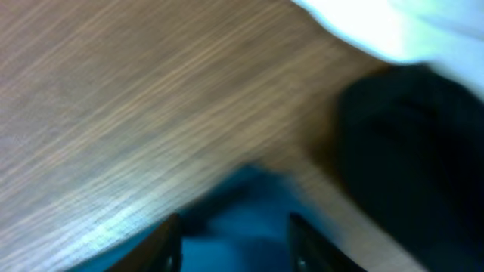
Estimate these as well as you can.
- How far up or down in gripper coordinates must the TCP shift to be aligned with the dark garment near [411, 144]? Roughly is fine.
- up by 3 cm
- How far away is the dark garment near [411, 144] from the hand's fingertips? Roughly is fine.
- approx. 7 cm
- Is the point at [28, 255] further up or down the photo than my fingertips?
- down
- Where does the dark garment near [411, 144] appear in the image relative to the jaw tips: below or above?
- above
